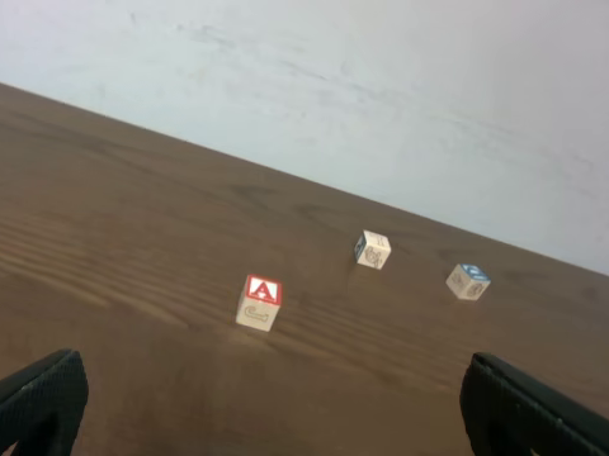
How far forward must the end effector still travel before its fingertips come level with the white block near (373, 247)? roughly 331 mm
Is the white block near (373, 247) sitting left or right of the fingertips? right
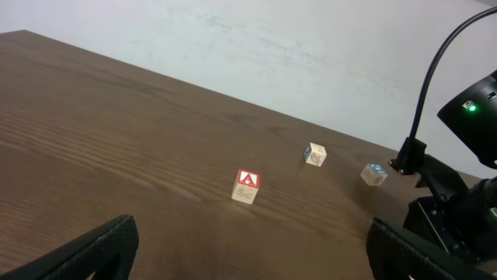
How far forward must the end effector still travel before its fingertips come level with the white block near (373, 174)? roughly 319 mm
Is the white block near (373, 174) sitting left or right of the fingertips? right
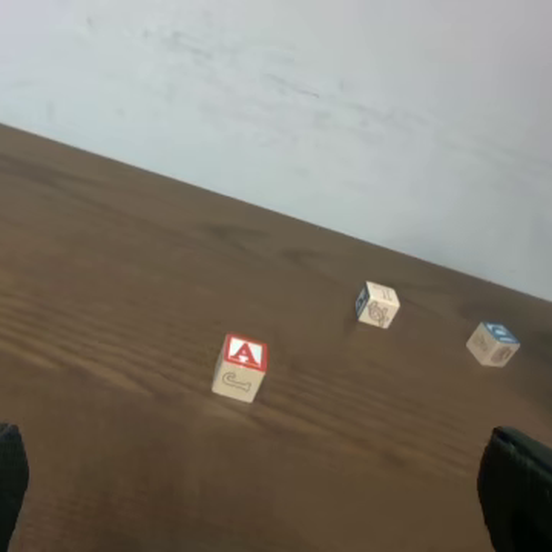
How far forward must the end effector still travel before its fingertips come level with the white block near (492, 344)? roughly 319 mm
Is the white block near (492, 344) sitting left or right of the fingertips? right
